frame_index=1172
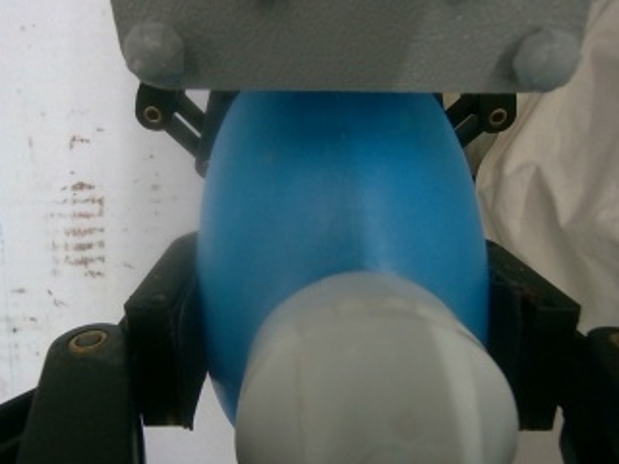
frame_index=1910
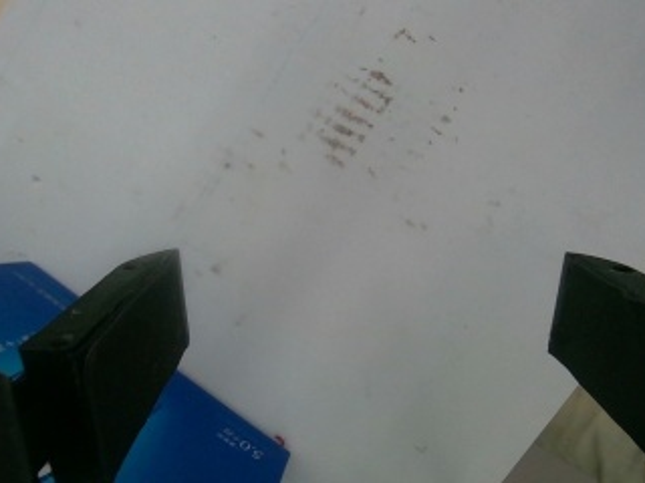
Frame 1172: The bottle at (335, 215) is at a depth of 7 centimeters.
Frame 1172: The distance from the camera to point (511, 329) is 8 centimeters.
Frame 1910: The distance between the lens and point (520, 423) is 32 centimeters.
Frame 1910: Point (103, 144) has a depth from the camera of 34 centimeters.
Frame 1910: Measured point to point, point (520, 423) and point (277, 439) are 18 centimeters apart.
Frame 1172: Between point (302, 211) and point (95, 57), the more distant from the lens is point (95, 57).
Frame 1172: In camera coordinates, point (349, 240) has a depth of 7 centimeters.
